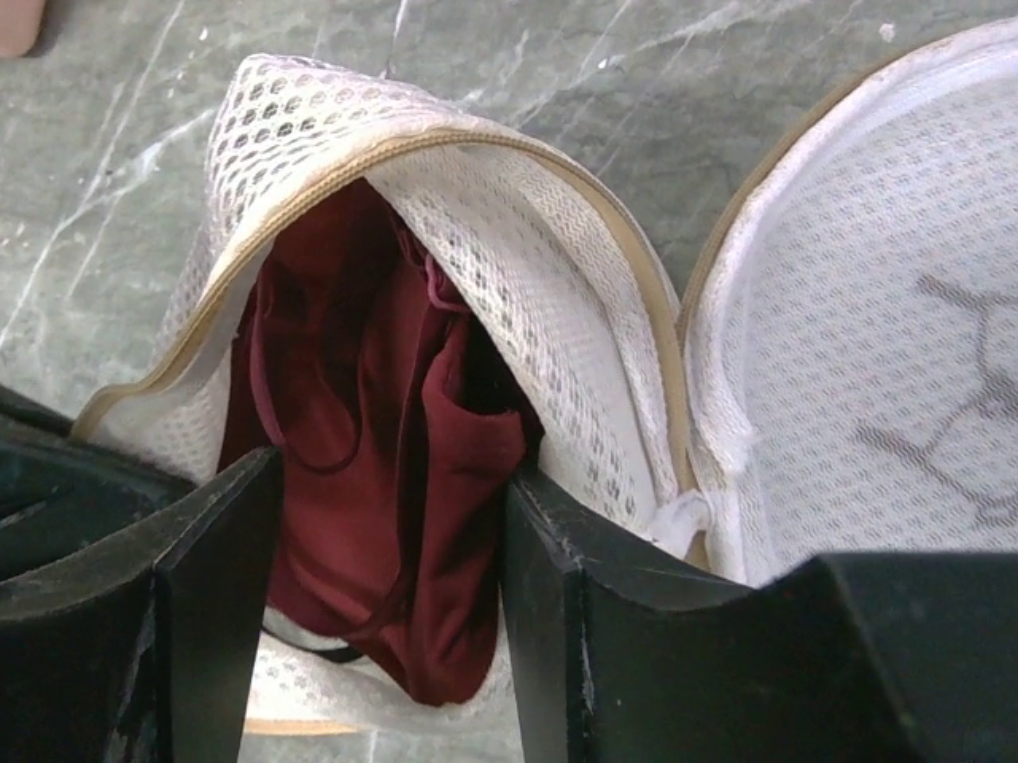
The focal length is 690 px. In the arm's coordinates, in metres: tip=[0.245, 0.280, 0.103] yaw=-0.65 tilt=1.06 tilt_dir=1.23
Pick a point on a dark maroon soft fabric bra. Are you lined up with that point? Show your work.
Dark maroon soft fabric bra: at (374, 388)
Where the gripper would land, going straight down: (388, 464)
Error right in the picture ≈ -0.003 m
Error up in the picture ≈ 0.017 m
Picture right, in the arm's axes = (cos(yaw), sin(yaw)) = (cos(-0.65), sin(-0.65)) = (0.796, -0.605)
Picture up, in the arm's axes = (-sin(yaw), cos(yaw)) = (0.605, 0.796)
Move = error right × picture right + error up × picture up = -0.003 × (0.796, -0.605) + 0.017 × (0.605, 0.796) = (0.008, 0.015) m
Goal = tip + move = (0.245, 0.280) + (0.008, 0.015) = (0.253, 0.295) m
Distance to move = √(0.008² + 0.015²) = 0.017 m
Lined up (within 0.02 m)? 0.017 < 0.02, so yes
